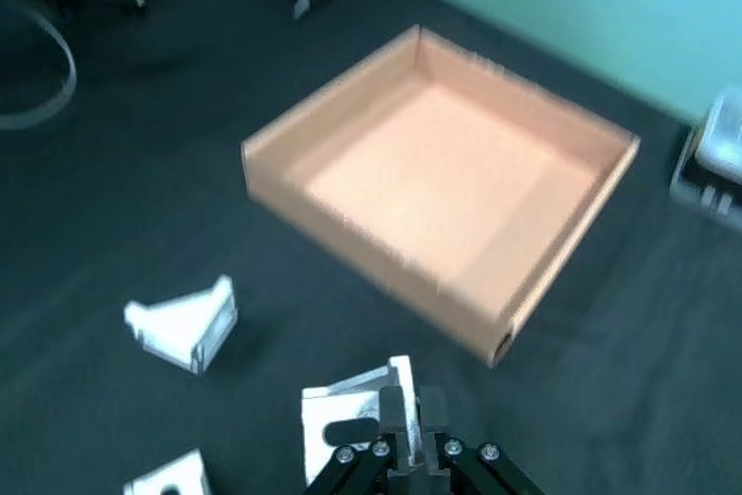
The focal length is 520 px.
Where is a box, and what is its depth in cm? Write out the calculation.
Location: (439, 171)
Edges: (320, 89), (568, 255)
Apparent size = √((568 - 320)² + (255 - 89)²) = 298 px
Physical size ≈ 20.4 cm
Depth = focal length · physical size / apparent size = 520 · 20.4 / 298 = 35.6 cm
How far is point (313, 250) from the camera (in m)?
0.34
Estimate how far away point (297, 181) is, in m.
0.37
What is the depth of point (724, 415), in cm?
29.8
